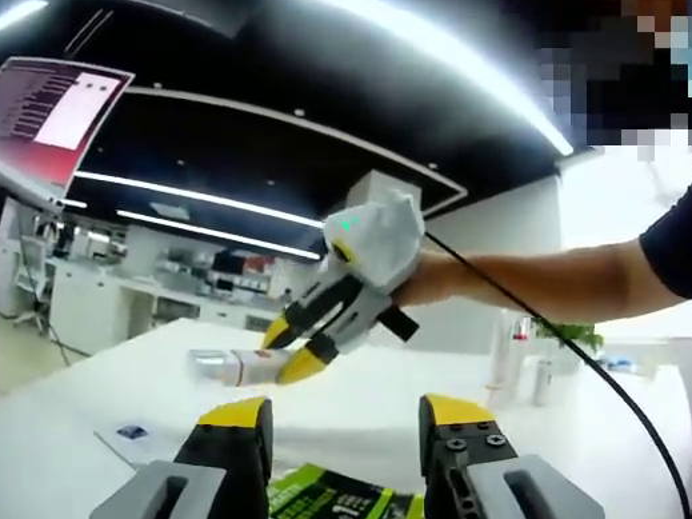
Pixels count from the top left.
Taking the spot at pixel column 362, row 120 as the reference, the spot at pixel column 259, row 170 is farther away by 1.07 meters.
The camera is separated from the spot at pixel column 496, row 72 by 1.43 meters.
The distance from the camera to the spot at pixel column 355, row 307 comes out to 0.26 meters.
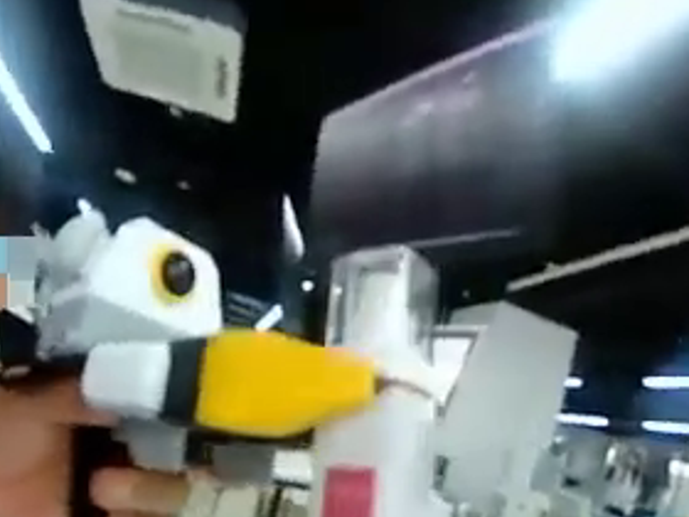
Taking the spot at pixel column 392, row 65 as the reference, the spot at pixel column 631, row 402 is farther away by 2.60 meters.
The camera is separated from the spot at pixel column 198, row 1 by 2.32 meters.
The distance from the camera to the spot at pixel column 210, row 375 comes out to 0.14 meters.
